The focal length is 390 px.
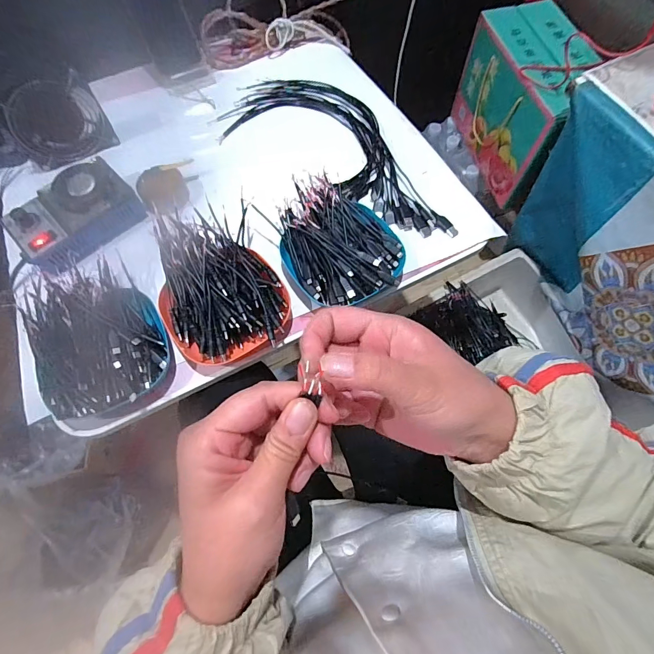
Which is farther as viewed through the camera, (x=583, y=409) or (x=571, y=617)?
(x=583, y=409)

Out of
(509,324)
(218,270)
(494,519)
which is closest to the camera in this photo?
(494,519)

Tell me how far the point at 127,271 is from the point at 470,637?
0.46m

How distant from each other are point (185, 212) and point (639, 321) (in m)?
0.76

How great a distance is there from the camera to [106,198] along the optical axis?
49.7cm

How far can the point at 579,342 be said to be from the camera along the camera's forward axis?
835 mm

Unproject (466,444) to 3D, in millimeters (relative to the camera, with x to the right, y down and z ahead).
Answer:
(86, 72, 238)

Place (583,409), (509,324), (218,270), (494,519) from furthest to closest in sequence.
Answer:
(509,324), (218,270), (494,519), (583,409)

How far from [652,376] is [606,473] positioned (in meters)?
0.61

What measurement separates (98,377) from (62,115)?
0.40m

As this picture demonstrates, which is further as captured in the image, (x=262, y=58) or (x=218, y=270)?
(x=262, y=58)

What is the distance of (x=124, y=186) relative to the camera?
0.51 metres

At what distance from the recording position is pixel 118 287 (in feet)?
1.48

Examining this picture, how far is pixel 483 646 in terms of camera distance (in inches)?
8.12

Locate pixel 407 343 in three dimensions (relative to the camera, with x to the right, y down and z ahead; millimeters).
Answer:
(47, 10, 226)

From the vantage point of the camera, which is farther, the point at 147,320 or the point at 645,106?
the point at 645,106

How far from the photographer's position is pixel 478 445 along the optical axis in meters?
0.24

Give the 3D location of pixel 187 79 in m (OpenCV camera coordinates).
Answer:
(-0.235, -0.417, 0.649)

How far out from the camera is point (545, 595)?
0.21 meters

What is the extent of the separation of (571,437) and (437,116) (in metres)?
1.02

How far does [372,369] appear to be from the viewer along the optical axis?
196 millimetres

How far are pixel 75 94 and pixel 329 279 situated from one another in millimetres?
445

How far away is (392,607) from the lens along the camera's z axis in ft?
0.79
